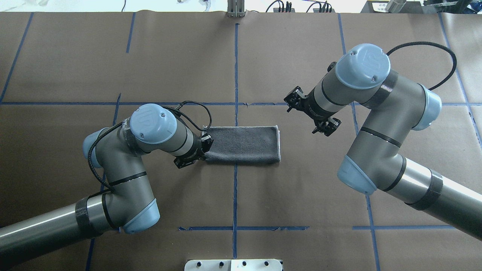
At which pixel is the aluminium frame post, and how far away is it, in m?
(235, 8), 0.992 m
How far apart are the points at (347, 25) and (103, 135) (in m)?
0.950
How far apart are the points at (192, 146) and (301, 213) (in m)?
0.380
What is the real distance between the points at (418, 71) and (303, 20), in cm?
46.0
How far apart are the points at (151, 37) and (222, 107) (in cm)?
39.8
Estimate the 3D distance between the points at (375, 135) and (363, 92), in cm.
7.9
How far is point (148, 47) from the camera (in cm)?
97.4
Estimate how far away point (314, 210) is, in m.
0.774
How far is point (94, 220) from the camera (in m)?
0.497
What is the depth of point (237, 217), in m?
0.767
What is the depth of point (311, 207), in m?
0.782
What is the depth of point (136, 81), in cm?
92.7
